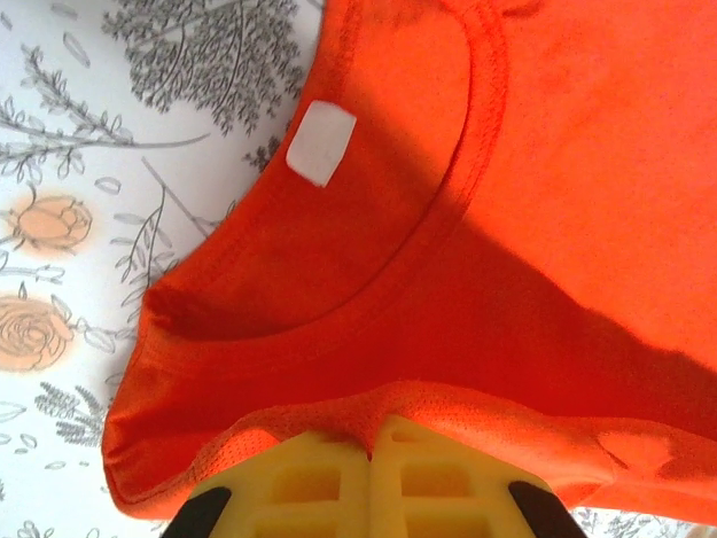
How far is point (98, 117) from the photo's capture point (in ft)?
0.443

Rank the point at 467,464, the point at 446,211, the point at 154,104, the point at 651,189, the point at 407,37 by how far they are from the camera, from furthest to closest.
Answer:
the point at 651,189 > the point at 446,211 > the point at 407,37 > the point at 154,104 > the point at 467,464

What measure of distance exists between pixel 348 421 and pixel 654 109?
0.662ft

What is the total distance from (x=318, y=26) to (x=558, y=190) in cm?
12.3

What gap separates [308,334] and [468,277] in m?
0.073

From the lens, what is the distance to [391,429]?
8.3 cm

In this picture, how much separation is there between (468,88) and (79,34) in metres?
0.131

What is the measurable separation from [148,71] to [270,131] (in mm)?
41

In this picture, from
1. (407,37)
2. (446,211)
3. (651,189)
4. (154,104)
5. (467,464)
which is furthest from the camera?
(651,189)

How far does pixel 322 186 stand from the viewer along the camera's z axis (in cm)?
16.6

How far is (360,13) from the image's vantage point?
0.152m

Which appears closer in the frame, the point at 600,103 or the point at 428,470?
the point at 428,470

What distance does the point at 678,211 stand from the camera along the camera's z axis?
0.214 m

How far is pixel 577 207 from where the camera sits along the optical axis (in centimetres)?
20.3

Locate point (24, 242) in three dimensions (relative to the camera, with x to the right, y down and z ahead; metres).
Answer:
(-0.104, -0.008, 0.138)

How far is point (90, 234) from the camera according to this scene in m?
0.144

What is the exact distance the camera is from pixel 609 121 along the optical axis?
0.195m

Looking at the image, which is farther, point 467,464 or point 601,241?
point 601,241

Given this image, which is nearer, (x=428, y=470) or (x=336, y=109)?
(x=428, y=470)

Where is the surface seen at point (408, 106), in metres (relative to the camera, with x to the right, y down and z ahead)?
(0.019, -0.061, 0.168)

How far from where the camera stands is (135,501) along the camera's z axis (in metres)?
0.144

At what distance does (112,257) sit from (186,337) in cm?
3.8

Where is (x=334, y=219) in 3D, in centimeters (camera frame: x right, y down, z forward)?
(-0.9, -1.9, 17.1)
